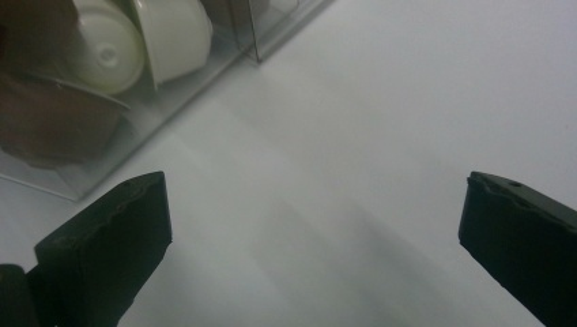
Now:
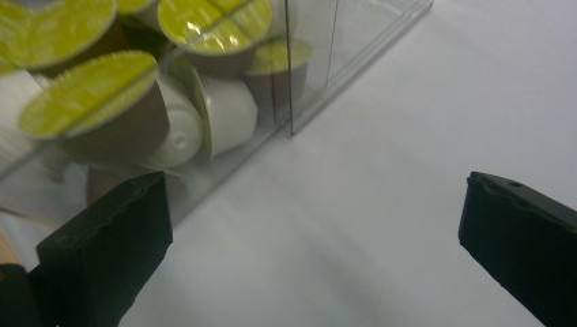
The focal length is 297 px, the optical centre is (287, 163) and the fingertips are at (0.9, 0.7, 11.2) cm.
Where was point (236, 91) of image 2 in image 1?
[182, 2]
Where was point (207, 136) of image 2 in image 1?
[147, 57]
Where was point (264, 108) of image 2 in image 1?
[221, 29]
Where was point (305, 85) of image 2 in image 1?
[269, 4]
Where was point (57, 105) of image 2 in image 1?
out of view
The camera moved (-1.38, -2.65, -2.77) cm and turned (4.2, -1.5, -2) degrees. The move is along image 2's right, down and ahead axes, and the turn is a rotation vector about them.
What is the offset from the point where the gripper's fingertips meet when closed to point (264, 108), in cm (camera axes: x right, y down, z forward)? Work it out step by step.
Match in image 1: (221, 29)
Lens distortion: small
Corrected for the turn = (221, 29) rotated by (-4.2, 1.5, 2) degrees = (235, 53)
Shift in y = 53 - 108 = -55 px
Pixels from centre = 53 - 163 = -110 px
Depth = (focal length * move down - pixels from centre * move ahead) / shift = (297 * (-2.65) - (-110) * (-2.77)) / (-55) = (-787.05 - 304.7) / (-55) = -1091.75 / (-55) = 19.9 cm
Right of the camera = (x - centre x) * depth / focal length = (264 - 287) * 19.9 / 297 = -1.5 cm
Down from the camera = (y - centre y) * depth / focal length = (108 - 163) * 19.9 / 297 = -3.7 cm
From the fingertips = (right, down, depth) - fingertips = (-1.5, -3.7, 19.9) - (0.9, 0.7, 11.2) = (-2.4, -4.4, 8.7) cm
Is that point where the fingertips would close? no
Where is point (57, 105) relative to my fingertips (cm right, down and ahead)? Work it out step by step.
Match in image 1: out of view, so can't triangulate
Estimated depth: about 10.6 cm
Right of the camera = (x - centre x) * depth / focal length = (57 - 287) * 10.6 / 297 = -8.2 cm
Down from the camera = (y - centre y) * depth / focal length = (105 - 163) * 10.6 / 297 = -2.1 cm
From the fingertips = (right, down, depth) - fingertips = (-8.2, -2.1, 10.6) - (0.9, 0.7, 11.2) = (-9.1, -2.8, -0.6) cm
Is that point where the fingertips would close? no
